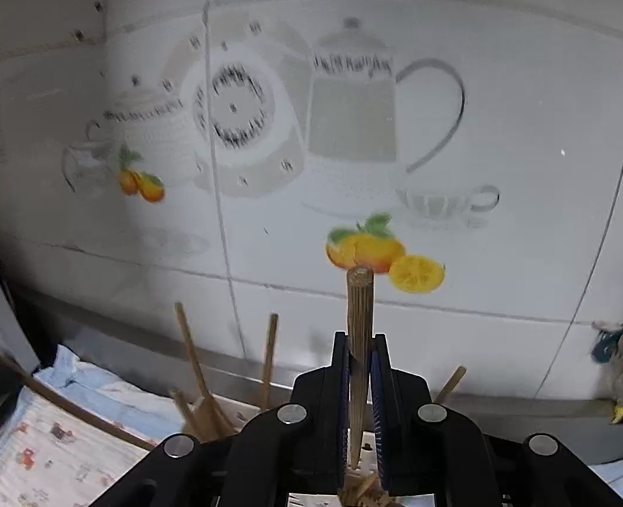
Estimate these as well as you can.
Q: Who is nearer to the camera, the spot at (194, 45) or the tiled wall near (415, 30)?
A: Out of the spot at (194, 45) and the tiled wall near (415, 30), closest to the camera is the tiled wall near (415, 30).
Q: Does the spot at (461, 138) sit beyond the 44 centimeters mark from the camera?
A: No
